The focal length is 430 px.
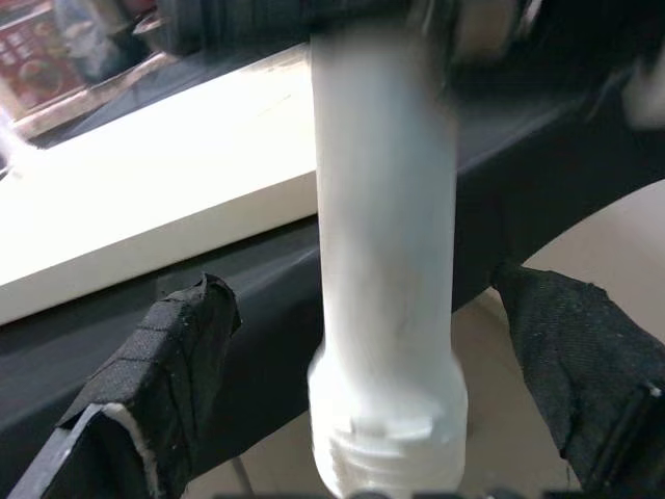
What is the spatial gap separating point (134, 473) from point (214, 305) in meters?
0.036

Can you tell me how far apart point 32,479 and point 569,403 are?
0.273 feet

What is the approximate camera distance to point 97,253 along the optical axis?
295 millimetres

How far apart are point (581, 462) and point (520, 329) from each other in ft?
0.093

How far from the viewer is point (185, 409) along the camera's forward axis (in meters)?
0.076

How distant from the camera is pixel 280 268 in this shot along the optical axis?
260 millimetres

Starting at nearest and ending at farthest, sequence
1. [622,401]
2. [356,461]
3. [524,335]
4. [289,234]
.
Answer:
[622,401], [524,335], [356,461], [289,234]

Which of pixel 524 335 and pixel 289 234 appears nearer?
pixel 524 335

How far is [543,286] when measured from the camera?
8.8 cm

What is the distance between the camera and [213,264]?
0.284m

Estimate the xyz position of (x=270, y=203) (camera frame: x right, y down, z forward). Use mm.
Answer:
(-43, -32, 282)

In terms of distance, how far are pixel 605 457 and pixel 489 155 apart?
9.47 inches

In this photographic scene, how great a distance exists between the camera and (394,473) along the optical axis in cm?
11.2

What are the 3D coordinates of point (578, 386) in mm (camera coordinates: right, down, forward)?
(42, 23, 73)

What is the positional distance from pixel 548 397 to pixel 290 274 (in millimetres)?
192

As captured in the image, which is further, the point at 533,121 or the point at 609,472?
the point at 533,121

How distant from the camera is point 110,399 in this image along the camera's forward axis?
0.061 metres

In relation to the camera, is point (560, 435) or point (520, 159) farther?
point (520, 159)

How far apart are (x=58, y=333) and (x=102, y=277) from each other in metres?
0.046

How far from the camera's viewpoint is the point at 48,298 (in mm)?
308

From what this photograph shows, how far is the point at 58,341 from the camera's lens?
10.85 inches

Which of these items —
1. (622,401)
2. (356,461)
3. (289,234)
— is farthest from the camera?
(289,234)

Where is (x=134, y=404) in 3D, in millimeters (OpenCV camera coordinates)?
(-29, 22, 61)
